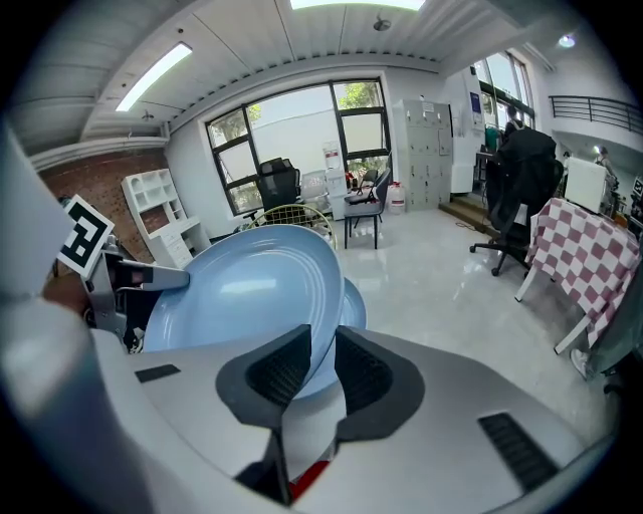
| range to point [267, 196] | 1.7 metres |
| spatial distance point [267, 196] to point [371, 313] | 1.6 metres |
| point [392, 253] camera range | 1.5 metres |
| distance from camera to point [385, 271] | 1.3 metres |
